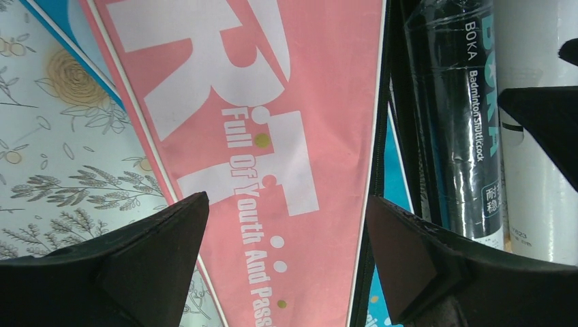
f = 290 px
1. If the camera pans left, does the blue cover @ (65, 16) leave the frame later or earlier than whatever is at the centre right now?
later
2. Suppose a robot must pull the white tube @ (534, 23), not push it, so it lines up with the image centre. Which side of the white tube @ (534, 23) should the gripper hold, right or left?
left
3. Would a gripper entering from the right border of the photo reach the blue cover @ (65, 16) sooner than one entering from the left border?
no
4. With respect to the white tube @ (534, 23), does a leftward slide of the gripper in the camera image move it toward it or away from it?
away from it
